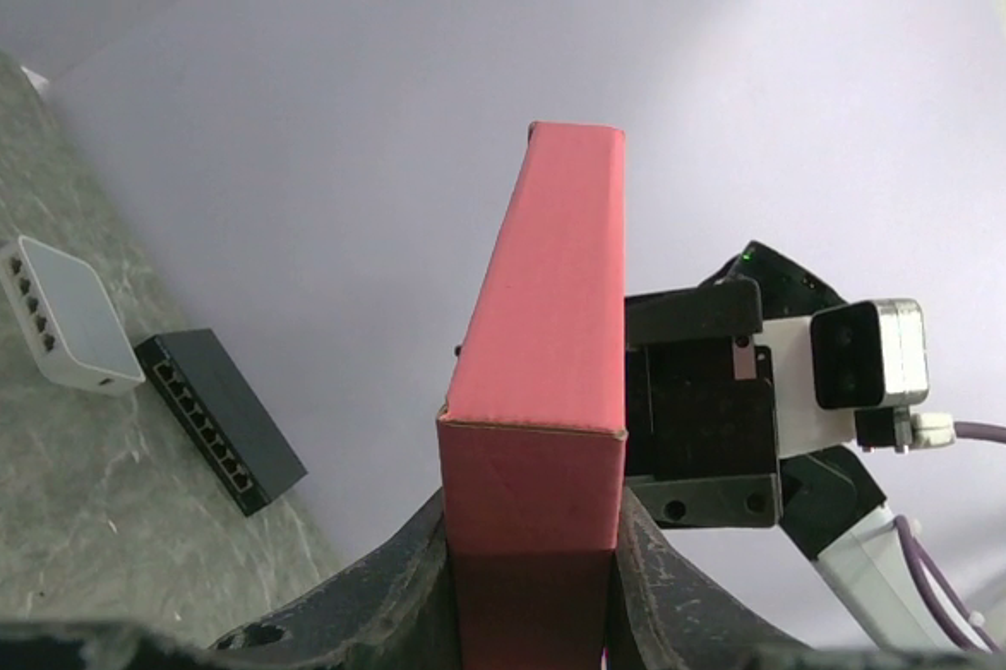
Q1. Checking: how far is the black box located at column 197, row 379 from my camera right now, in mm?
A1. approximately 593 millimetres

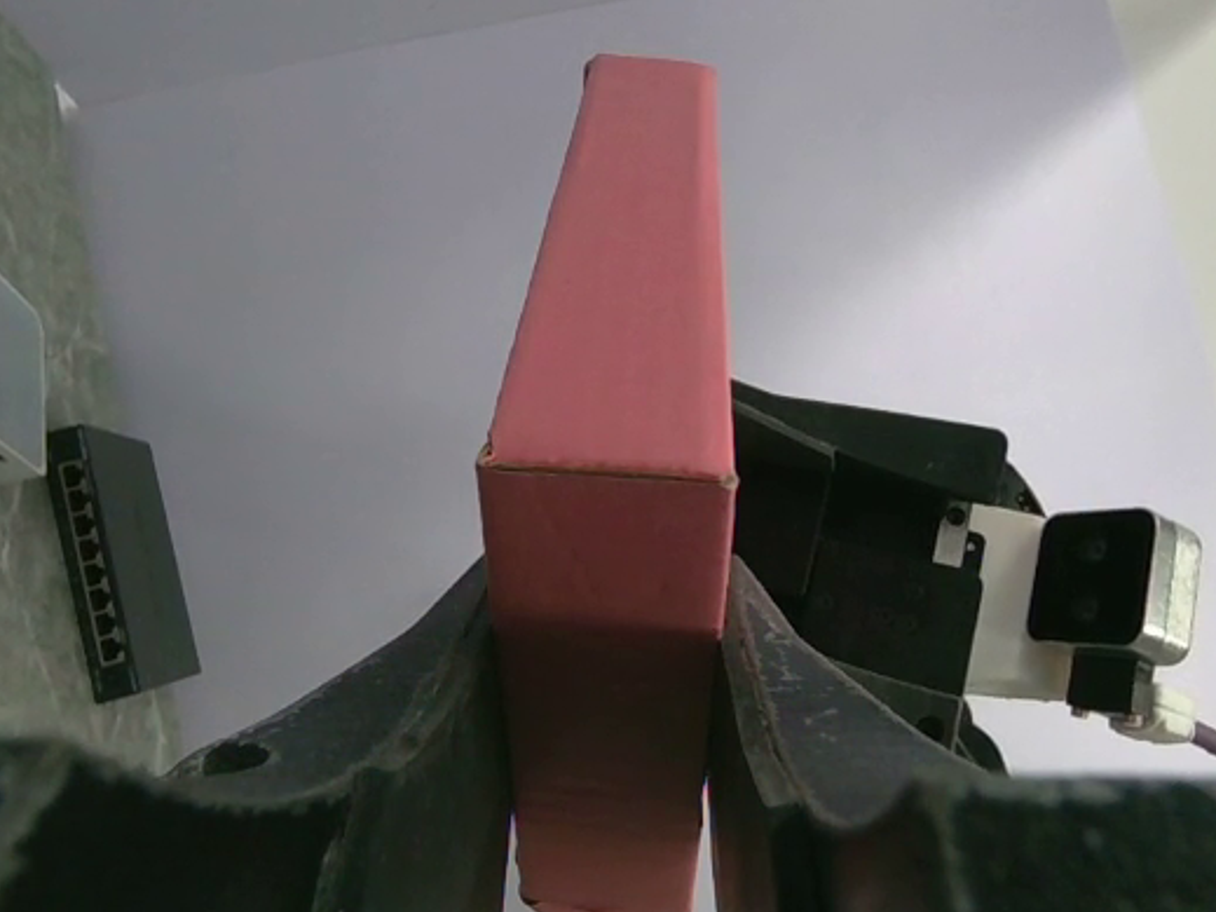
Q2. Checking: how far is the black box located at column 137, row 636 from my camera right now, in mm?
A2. approximately 586 millimetres

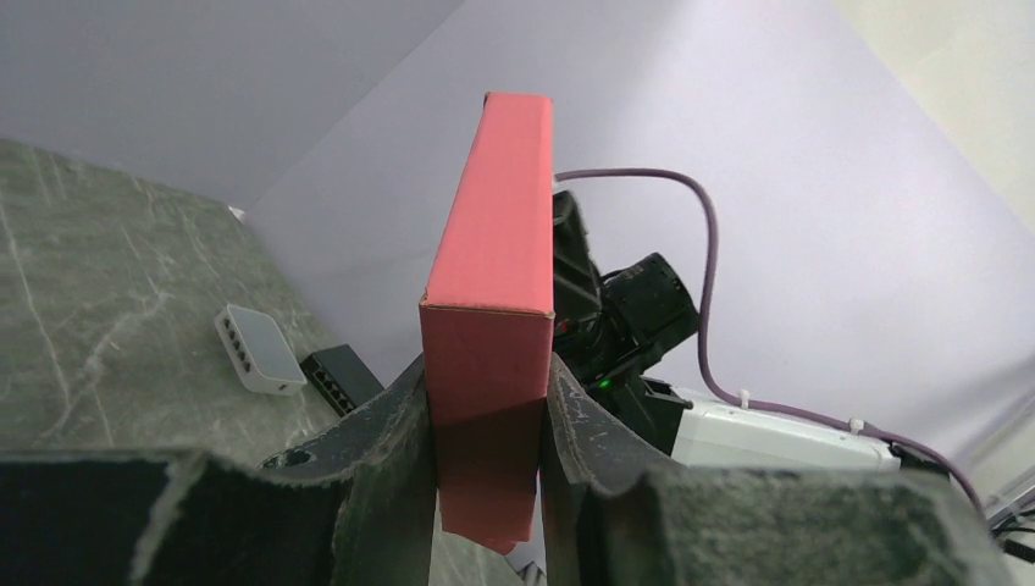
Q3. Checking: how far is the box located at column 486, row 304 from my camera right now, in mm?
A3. approximately 99 millimetres

